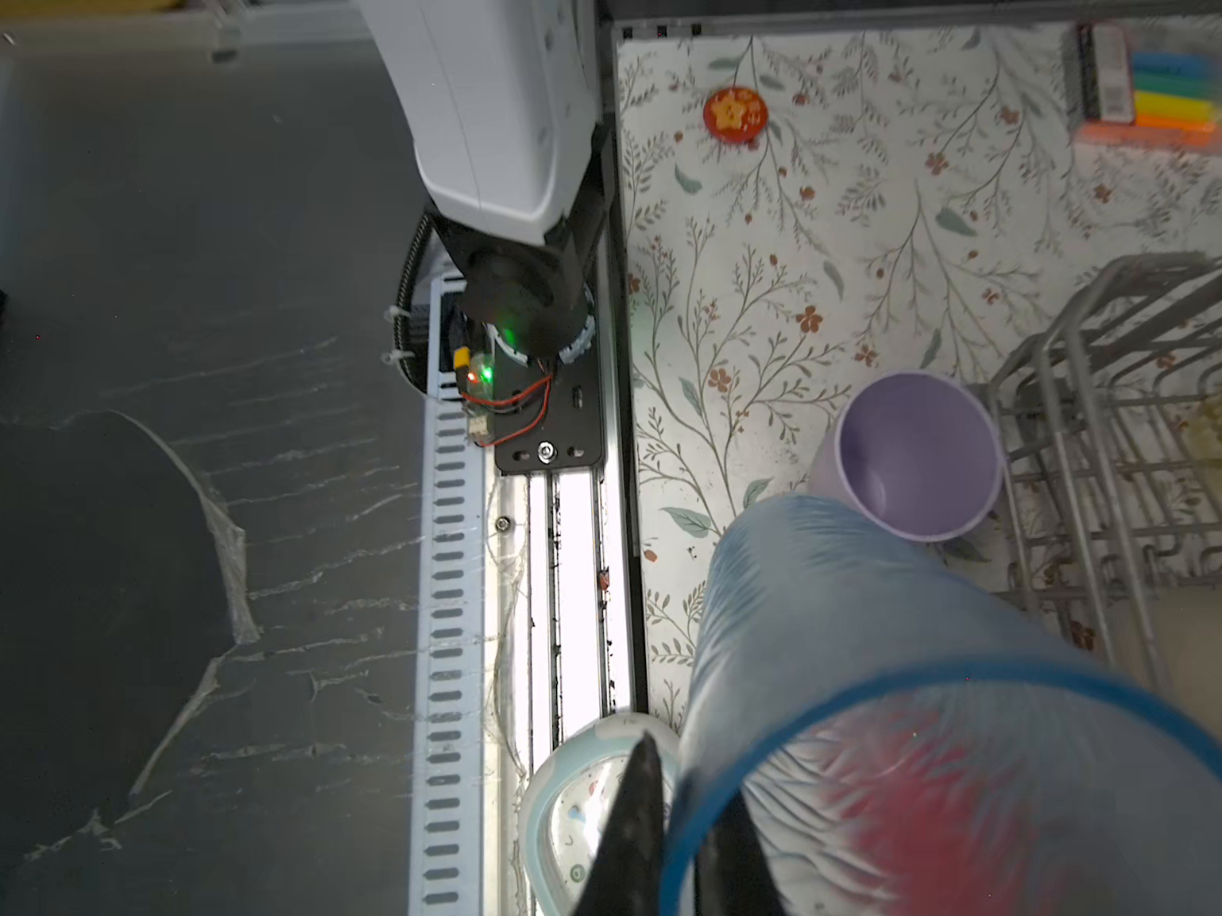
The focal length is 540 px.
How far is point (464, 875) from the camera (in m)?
0.297
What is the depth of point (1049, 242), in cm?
39.7
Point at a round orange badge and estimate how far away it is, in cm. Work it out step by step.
Position in the image: (732, 114)
Opposite edges: (703, 114), (768, 114)
Size in pixels = 768 − 703 = 65 px
Physical size ≈ 5.0 cm
Distance = focal length × physical size ÷ size in pixels = 540 × 5.0 ÷ 65 = 41.5 cm
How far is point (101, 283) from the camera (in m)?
0.376
